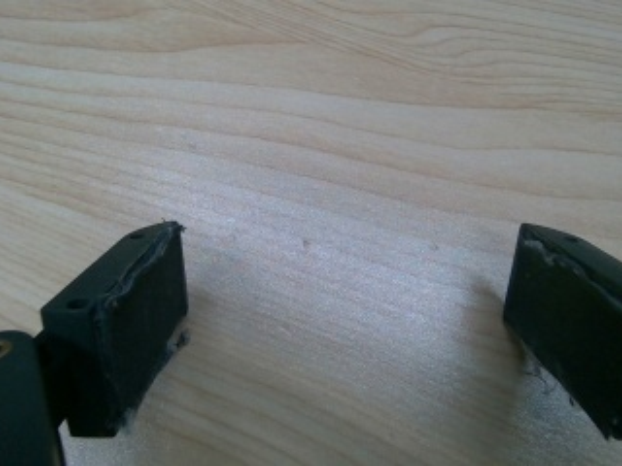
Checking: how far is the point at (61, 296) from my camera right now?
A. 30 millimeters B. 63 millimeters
B
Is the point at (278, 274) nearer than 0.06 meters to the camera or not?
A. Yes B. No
B
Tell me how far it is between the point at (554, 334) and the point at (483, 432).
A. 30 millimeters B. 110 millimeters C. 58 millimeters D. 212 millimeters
A
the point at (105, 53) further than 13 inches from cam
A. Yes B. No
B
